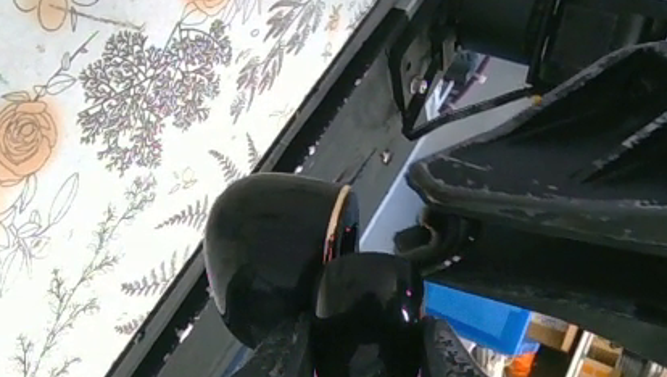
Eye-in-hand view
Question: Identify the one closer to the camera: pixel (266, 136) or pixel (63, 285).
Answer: pixel (63, 285)

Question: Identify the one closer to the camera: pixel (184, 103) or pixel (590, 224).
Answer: pixel (590, 224)

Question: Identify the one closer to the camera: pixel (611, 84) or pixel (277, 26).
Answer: pixel (611, 84)

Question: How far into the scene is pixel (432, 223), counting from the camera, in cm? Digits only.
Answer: 16.5

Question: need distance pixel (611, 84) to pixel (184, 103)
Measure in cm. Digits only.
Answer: 17.9

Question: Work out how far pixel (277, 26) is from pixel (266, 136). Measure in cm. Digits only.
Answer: 5.5

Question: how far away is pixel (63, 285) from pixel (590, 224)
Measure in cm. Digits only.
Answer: 20.1

